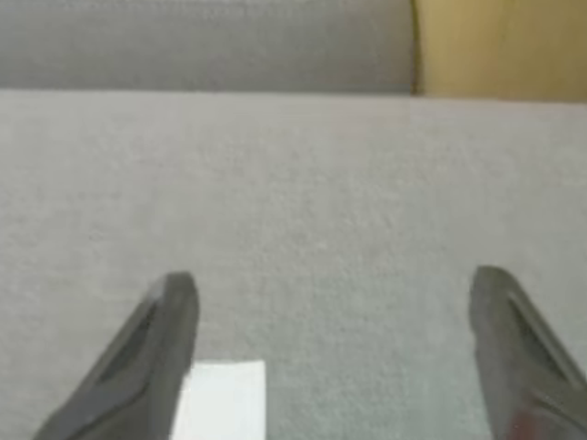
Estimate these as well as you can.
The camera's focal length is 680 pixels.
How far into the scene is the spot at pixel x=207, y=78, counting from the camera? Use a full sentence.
Measured from the camera, the spot at pixel x=207, y=78 is 44.5 cm away.
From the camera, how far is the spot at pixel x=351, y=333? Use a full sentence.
Relative to the camera, the spot at pixel x=351, y=333 sits at a depth of 20.8 cm.
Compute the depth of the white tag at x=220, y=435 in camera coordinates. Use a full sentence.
The distance between the lens and the white tag at x=220, y=435 is 18.2 cm.
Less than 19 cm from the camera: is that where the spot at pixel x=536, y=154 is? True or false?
false
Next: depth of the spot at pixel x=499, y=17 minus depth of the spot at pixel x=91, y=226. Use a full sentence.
The camera's distance to the spot at pixel x=499, y=17 is greater than its distance to the spot at pixel x=91, y=226 by 15.3 cm.
